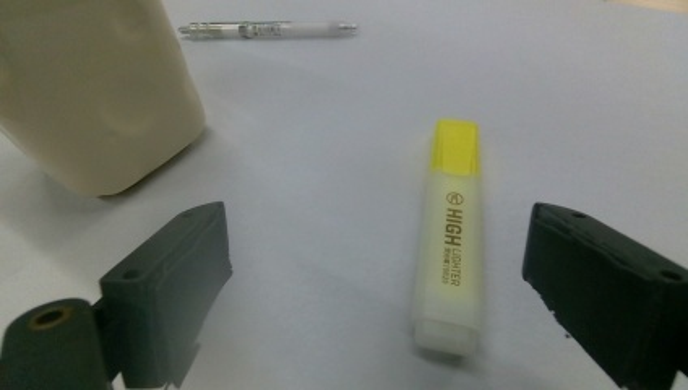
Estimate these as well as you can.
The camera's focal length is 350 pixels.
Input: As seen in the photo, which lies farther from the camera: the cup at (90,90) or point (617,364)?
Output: The cup at (90,90).
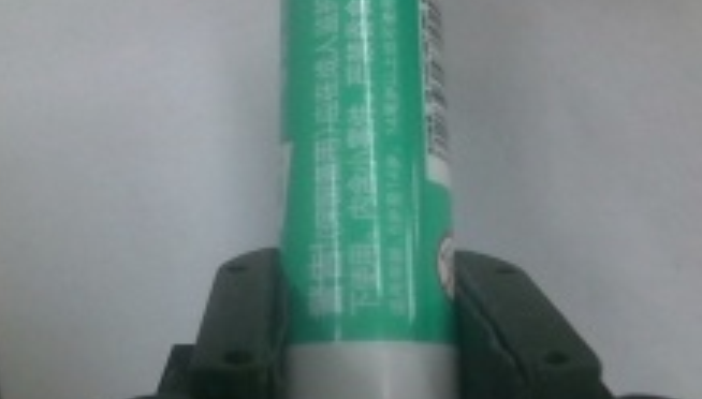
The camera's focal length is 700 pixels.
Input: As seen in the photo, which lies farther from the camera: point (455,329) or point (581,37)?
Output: Point (581,37).
